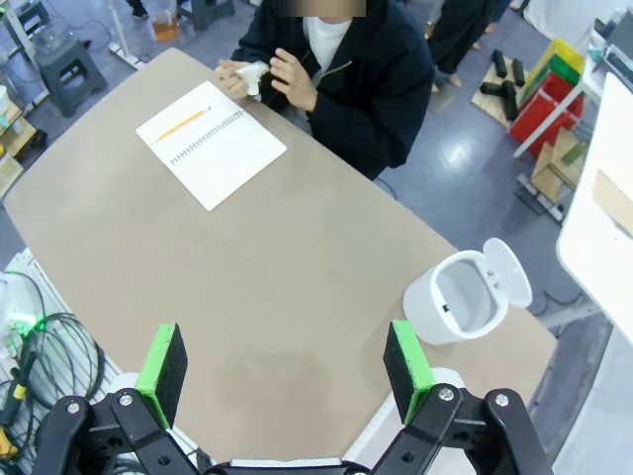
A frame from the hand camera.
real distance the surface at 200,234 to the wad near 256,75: 14 inches
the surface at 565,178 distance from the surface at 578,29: 86 inches
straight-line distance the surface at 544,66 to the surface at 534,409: 84 inches
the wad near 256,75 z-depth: 27 inches
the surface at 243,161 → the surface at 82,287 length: 16 inches
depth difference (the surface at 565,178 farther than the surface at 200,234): 34 inches
